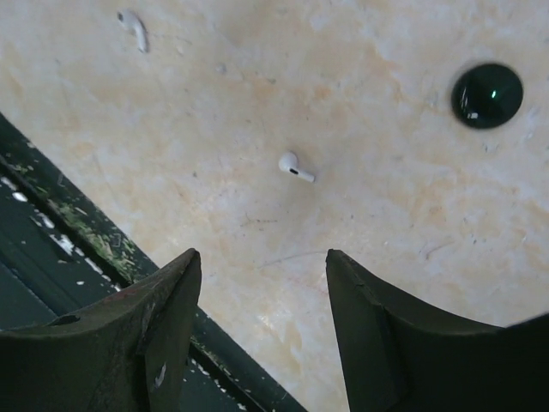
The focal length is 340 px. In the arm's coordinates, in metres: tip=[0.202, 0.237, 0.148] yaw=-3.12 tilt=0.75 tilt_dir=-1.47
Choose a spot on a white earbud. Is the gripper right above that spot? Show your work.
White earbud: pixel (288, 160)
Going straight down, the gripper lands at: (278, 212)
Offset right in the image: about 0.007 m
Offset up in the image: about 0.044 m
Image right, in the arm's axes = (cos(yaw), sin(yaw)) = (cos(-3.12), sin(-3.12)) = (-1.000, -0.022)
Image up, in the arm's axes = (-sin(yaw), cos(yaw)) = (0.022, -1.000)
Move = offset right * image right + offset up * image up = 0.007 * (-1.000, -0.022) + 0.044 * (0.022, -1.000) = (-0.006, -0.044) m
New position = tip + move = (0.202, 0.237) + (-0.006, -0.044) = (0.196, 0.193) m
Distance to move = sqrt((-0.006)^2 + (-0.044)^2) = 0.044 m
Lined up (within 0.02 m)? 0.044 >= 0.02, so no
